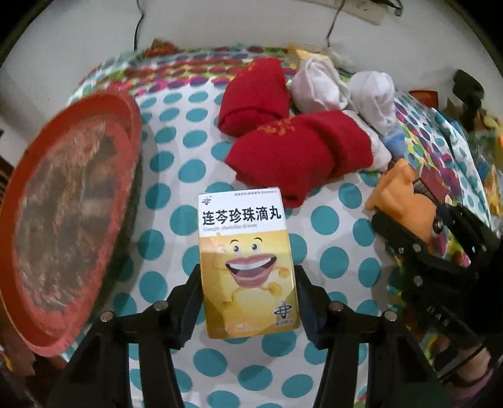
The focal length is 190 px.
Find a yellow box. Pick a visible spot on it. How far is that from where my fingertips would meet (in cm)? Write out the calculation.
Where the fingertips would meet: at (248, 266), depth ≈ 13.1 cm
Yellow box: at (247, 265), depth ≈ 10.0 cm
Forward = object depth − fingertip depth = 10.0 − 13.1 = -3.1 cm
Right of the fingertips ≈ 0.0 cm
Down from the fingertips ≈ -0.9 cm
Straight-line distance = √(forward² + right² + down²) = √((-3.1)² + 0.0² + (-0.9)²) = 3.2 cm
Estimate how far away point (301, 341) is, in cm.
11.1
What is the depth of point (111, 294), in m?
0.12
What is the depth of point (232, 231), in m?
0.10
